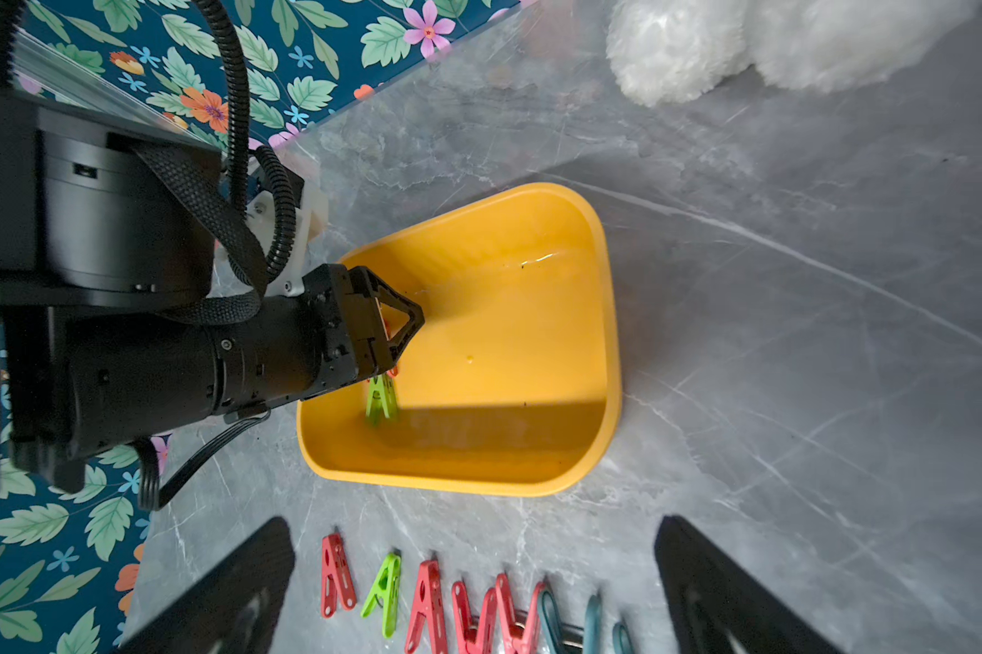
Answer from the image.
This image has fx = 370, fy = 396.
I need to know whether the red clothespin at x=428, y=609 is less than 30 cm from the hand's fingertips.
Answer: Yes.
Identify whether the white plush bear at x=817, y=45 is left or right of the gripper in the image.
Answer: Right.
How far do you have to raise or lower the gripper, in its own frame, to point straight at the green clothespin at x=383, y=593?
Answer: Down: 20.7 cm.
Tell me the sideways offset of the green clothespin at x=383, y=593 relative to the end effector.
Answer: Left: 6.2 cm.
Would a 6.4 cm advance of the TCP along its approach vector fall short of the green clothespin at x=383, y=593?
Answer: Yes.
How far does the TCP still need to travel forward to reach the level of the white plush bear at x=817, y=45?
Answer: ~9.6 cm.
